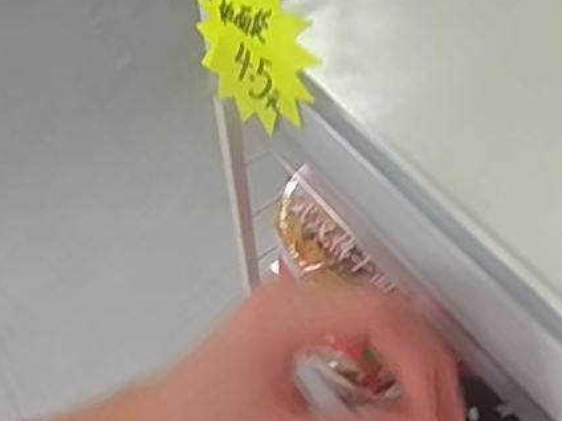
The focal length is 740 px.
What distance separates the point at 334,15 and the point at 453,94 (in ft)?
0.303

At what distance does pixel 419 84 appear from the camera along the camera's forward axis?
1.528 ft

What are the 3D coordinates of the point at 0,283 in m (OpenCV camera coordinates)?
(-0.585, 0.152, 1.571)

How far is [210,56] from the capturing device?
457 mm

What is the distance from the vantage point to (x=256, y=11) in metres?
0.413

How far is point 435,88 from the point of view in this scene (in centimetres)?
46.9

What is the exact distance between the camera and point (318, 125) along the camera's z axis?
40.2cm

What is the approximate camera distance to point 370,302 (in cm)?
25.0

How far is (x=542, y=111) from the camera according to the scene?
1.576 feet

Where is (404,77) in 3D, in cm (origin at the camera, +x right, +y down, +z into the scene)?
(7.9, -8.5, 46.2)

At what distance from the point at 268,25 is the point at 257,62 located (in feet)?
0.078

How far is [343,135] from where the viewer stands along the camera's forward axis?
1.287 ft

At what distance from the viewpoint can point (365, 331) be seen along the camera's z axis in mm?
251

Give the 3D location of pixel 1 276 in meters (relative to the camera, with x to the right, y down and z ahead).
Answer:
(-0.579, 0.135, 1.563)
